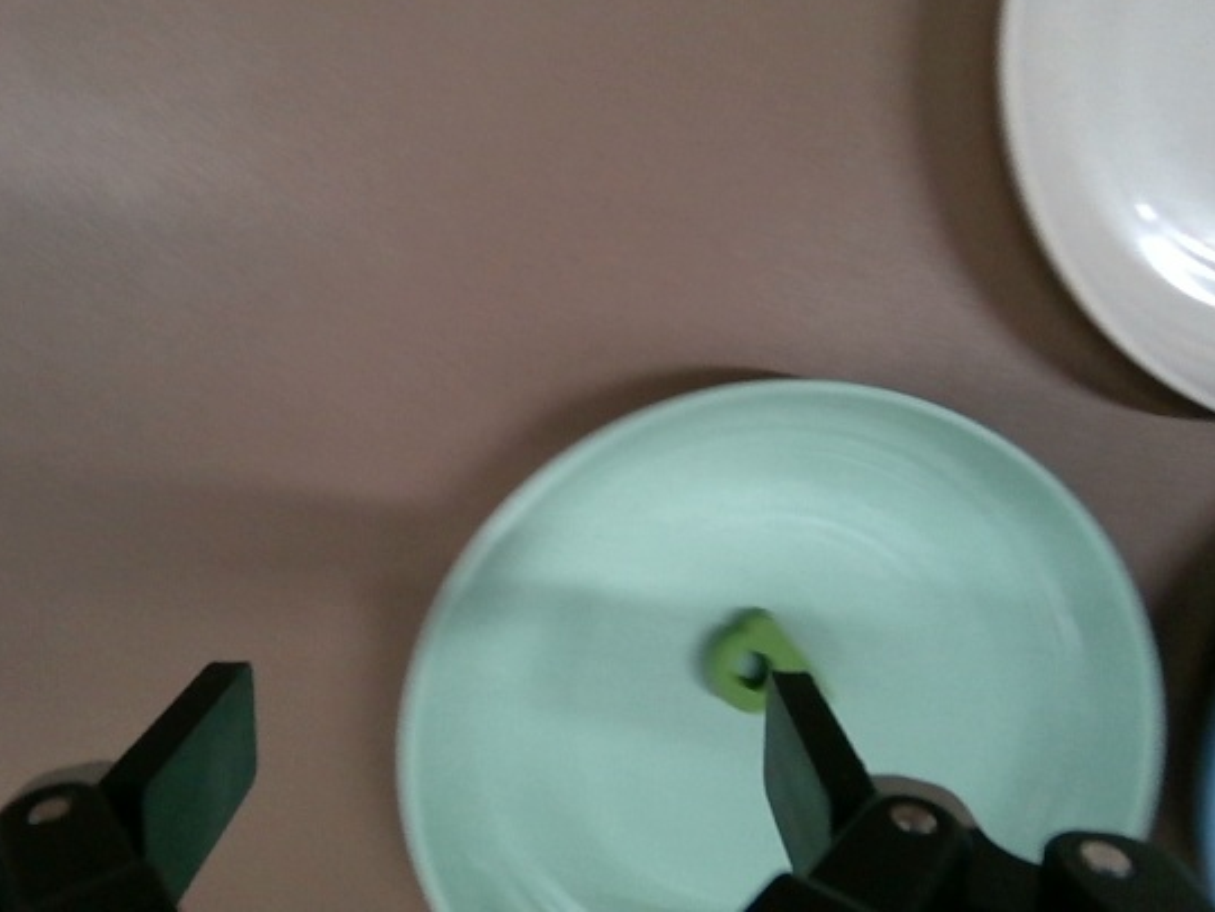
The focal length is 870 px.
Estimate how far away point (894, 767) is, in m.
0.248
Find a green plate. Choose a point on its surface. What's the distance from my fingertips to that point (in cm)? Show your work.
Where the fingertips would meet: at (511, 711), depth ≈ 16.4 cm
Green plate: at (960, 607), depth ≈ 24.1 cm
Forward = object depth - fingertip depth = 24.1 - 16.4 = 7.7 cm
Right of the fingertips ≈ 12.0 cm
Down from the fingertips ≈ 0.1 cm
Straight-line distance = sqrt(forward^2 + right^2 + down^2) = sqrt(7.7^2 + 12.0^2 + 0.1^2) = 14.3 cm
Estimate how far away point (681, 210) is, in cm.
23.3
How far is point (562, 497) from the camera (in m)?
0.222
